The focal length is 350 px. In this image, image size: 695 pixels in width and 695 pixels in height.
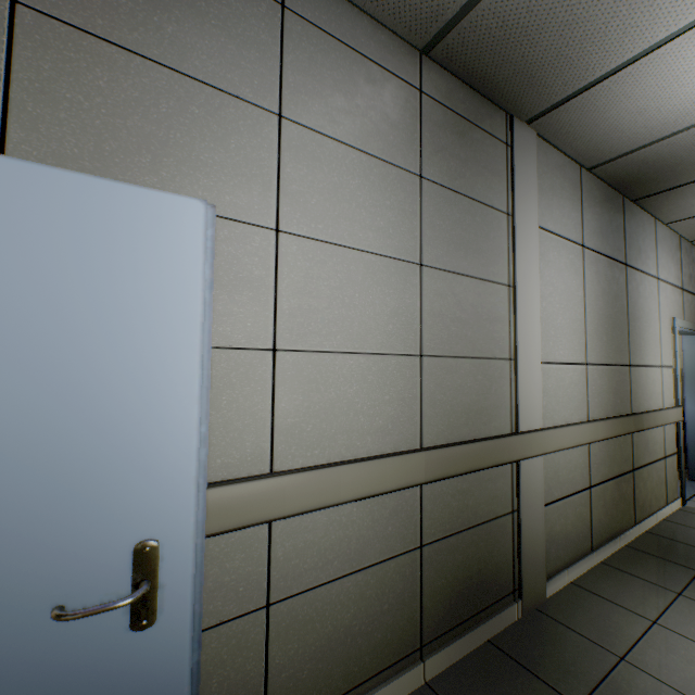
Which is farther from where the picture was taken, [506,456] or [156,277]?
[506,456]

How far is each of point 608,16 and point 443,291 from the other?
5.02 feet

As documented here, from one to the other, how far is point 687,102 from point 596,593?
3340 millimetres

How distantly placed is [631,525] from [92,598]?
4.20 m

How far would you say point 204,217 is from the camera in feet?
3.43

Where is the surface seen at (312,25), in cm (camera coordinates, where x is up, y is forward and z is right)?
(144, 155, -16)

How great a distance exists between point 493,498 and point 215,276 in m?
2.00

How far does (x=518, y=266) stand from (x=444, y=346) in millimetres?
909

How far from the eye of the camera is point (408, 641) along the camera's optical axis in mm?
1704

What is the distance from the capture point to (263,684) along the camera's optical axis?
131cm

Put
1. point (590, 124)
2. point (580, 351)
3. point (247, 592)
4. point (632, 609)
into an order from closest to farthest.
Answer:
point (247, 592)
point (632, 609)
point (590, 124)
point (580, 351)

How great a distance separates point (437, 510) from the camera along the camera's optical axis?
1850mm

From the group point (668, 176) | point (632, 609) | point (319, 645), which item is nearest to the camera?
point (319, 645)

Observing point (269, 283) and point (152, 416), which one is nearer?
point (152, 416)

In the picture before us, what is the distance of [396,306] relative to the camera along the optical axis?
176 cm

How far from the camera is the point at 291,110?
1.48m

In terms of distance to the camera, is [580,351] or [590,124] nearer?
[590,124]

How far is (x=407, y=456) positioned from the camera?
1693 millimetres

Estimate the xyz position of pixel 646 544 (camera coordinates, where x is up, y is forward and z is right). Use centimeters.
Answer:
(-177, 311, 268)

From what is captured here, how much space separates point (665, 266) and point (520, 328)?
3.29 metres

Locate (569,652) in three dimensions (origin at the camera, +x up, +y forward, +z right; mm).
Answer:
(-1680, 1917, 1225)

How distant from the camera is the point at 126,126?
1.14 metres

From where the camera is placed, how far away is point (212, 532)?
119 centimetres
